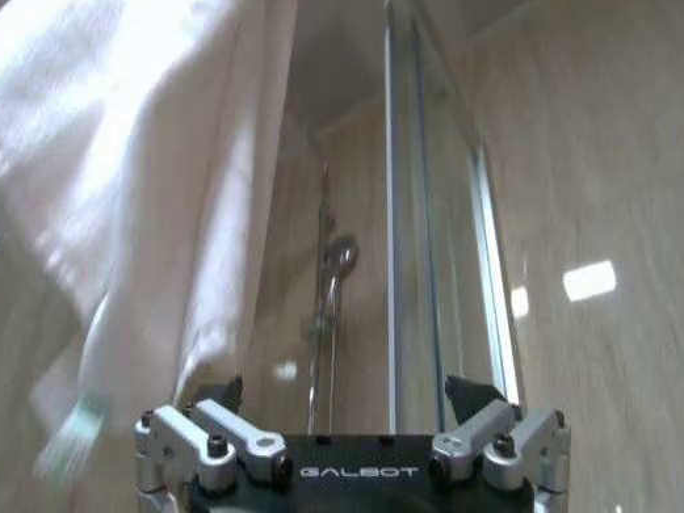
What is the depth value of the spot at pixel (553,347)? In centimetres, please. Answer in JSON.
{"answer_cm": 84.9}
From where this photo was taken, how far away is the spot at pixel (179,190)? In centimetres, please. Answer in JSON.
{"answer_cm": 33.9}
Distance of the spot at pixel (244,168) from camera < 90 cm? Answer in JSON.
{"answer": true}
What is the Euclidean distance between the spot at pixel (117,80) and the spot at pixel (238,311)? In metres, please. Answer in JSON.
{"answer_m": 0.187}
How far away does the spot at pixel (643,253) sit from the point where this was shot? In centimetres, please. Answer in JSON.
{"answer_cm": 81.7}
